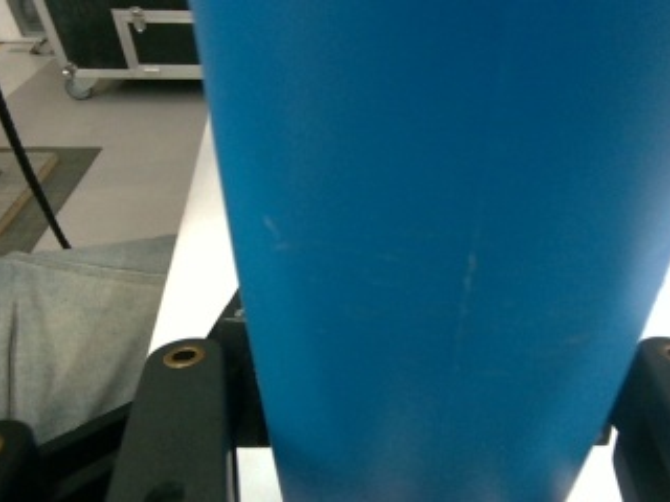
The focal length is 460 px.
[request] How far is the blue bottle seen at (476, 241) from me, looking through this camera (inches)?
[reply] I'd estimate 1.7 inches.
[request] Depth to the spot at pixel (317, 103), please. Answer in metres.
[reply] 0.039 metres.
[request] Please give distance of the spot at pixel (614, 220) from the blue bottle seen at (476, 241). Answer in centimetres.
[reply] Around 1.4 centimetres, point to point.
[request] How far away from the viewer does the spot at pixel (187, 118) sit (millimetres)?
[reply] I'd say 1792 millimetres.
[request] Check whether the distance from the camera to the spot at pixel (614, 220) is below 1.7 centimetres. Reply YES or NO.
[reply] NO.
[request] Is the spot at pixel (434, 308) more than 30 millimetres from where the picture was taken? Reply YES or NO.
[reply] YES.
